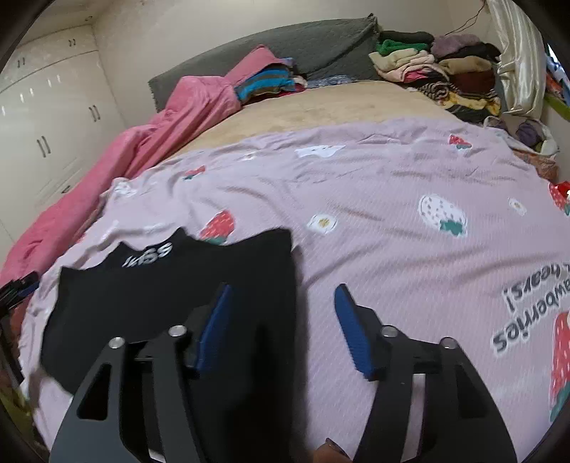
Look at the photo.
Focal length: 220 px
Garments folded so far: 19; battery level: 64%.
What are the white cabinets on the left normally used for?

Storing things

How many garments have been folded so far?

19 garments have been folded so far.

Which lies at a shorter distance from the camera: the spot at <408, 267> or the black garment at <171, 296>?

The spot at <408, 267> is nearer the lens.

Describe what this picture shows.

A black garment lies spread on a bed with a patterned pale sheet, with gripper jaws in the foreground and a pile of clothes at the back.

